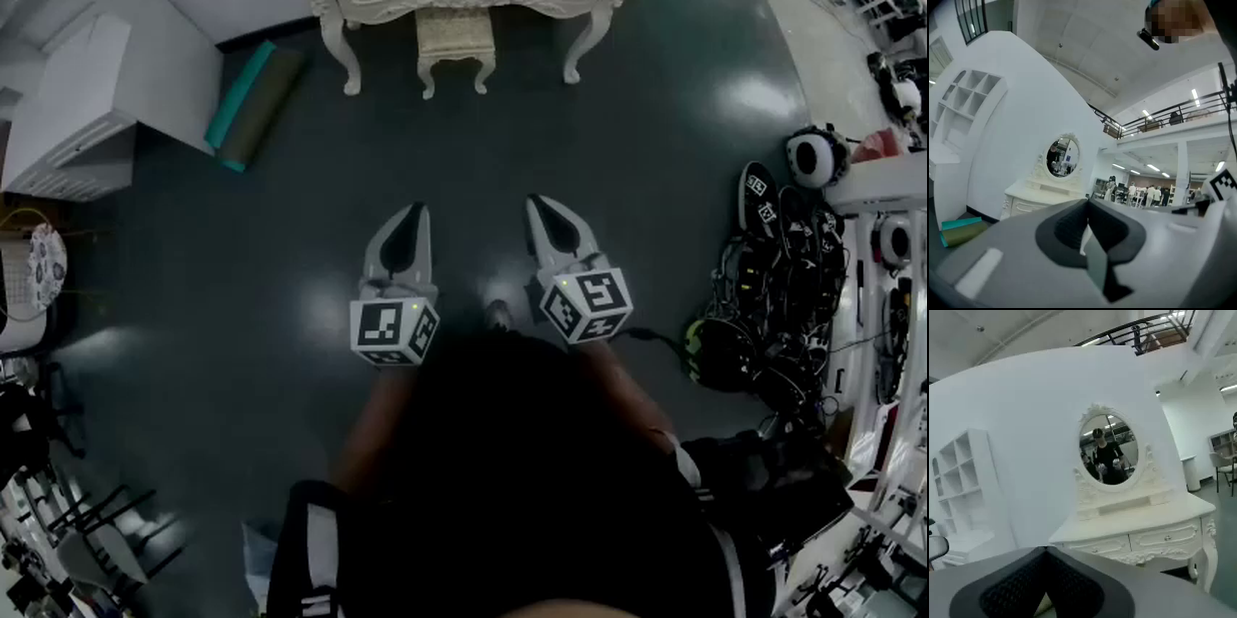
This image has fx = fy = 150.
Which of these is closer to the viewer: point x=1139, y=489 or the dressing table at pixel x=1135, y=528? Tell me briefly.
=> The dressing table at pixel x=1135, y=528 sits closer.
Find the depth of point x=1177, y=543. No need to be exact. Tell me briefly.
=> Close to 0.7 m.
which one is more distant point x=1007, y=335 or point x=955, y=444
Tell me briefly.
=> My answer is point x=1007, y=335.
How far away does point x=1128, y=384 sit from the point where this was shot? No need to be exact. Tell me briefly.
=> It's 1.2 m away.
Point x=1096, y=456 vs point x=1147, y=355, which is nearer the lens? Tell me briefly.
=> Going with point x=1096, y=456.
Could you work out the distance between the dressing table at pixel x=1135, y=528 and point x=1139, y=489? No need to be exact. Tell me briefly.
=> Around 0.4 m.
